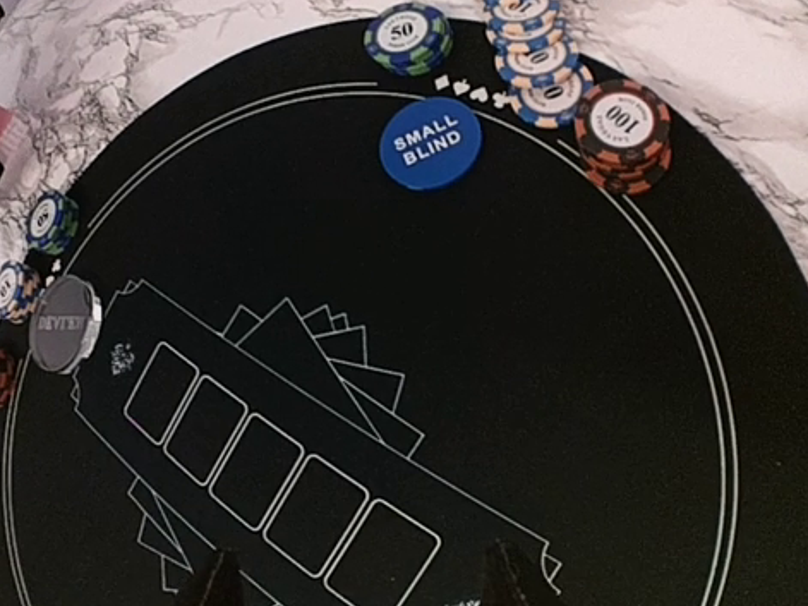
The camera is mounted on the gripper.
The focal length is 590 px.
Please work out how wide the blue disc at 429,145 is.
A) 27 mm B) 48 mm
B

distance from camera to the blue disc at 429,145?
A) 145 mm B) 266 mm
B

